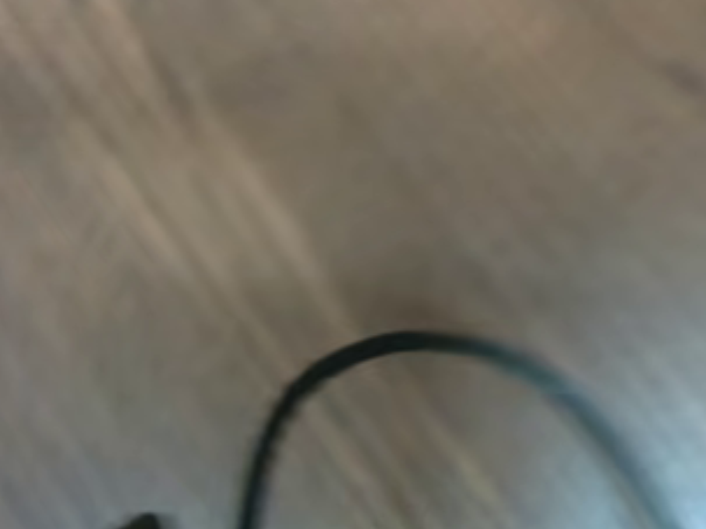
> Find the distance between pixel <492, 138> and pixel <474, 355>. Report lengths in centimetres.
about 6.3 centimeters
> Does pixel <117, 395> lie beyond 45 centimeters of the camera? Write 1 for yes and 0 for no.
0
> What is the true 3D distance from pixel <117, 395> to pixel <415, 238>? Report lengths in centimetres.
about 9.5 centimeters
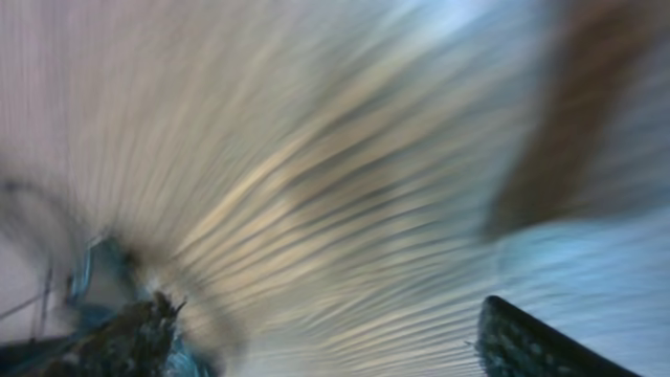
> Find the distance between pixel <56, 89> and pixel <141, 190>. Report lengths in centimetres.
about 6.6 centimeters
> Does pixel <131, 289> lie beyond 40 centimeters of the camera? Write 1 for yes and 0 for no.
0
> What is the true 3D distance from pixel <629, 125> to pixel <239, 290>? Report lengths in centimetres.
about 18.5 centimeters
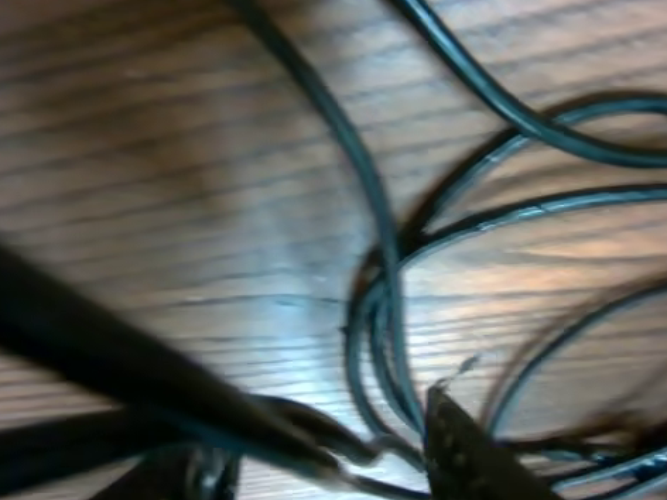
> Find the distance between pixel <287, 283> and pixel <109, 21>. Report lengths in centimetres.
about 7.2 centimeters
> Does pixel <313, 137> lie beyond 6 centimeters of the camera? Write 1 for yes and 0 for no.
1
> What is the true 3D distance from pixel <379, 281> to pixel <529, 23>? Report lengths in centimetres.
about 7.1 centimeters
